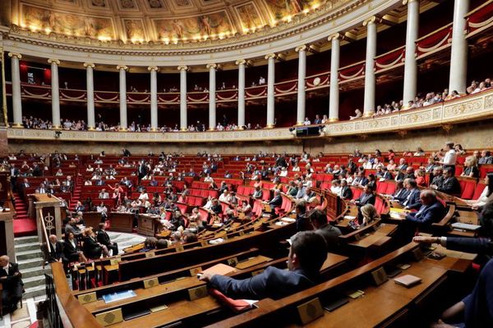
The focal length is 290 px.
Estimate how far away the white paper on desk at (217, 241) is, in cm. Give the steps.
Edge pixels: (208, 243), (224, 239)
Physical size ~ 22.0 cm
Size in the image = sqrt((224 - 208)**2 + (243 - 239)**2) = 16 px
Distance = focal length * physical size / size in the image = 290 * 22.0 / 16 = 398.8 cm
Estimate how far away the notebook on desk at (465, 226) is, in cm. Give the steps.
Edge pixels: (451, 224), (478, 228)
Physical size ~ 28.9 cm
Size in the image = sqrt((478 - 451)**2 + (228 - 224)**2) = 27 px
Distance = focal length * physical size / size in the image = 290 * 28.9 / 27 = 310.4 cm
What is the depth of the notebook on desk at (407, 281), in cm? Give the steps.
Edge pixels: (395, 277), (419, 283)
Physical size ~ 15.7 cm
Size in the image = sqrt((419 - 395)**2 + (283 - 277)**2) = 25 px
Distance = focal length * physical size / size in the image = 290 * 15.7 / 25 = 182.1 cm
